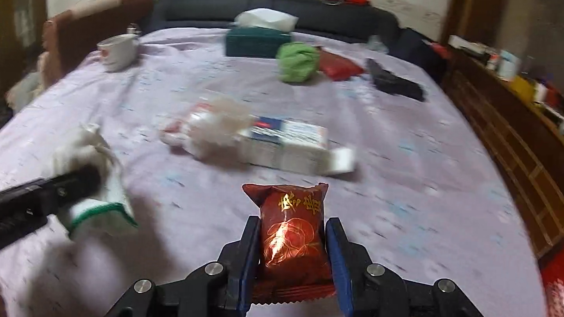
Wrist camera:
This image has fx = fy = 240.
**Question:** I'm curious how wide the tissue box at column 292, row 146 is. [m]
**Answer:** 0.047 meters

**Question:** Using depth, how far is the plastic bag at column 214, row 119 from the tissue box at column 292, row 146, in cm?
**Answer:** 7.1 centimeters

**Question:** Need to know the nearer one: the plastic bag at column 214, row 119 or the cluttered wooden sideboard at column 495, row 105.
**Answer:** the plastic bag

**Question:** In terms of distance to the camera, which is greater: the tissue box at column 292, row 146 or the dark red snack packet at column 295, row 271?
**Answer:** the tissue box

